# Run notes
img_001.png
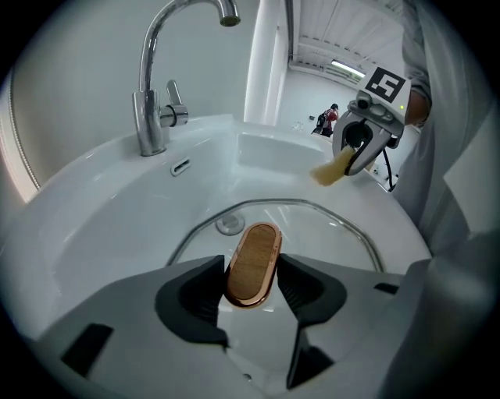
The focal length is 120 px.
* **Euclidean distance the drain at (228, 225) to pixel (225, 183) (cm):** 14.6
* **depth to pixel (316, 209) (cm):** 31.9
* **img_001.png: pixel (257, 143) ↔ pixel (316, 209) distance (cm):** 29.9
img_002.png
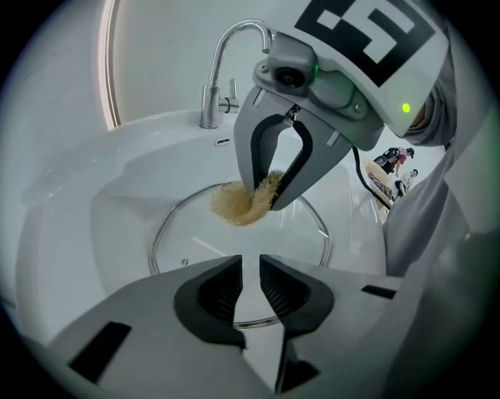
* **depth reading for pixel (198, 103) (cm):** 35.6
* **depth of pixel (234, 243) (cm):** 23.4
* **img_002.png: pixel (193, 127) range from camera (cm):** 26.4
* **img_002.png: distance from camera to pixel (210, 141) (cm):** 26.1
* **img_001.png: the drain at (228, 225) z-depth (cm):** 25.2
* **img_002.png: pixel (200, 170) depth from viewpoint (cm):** 27.2
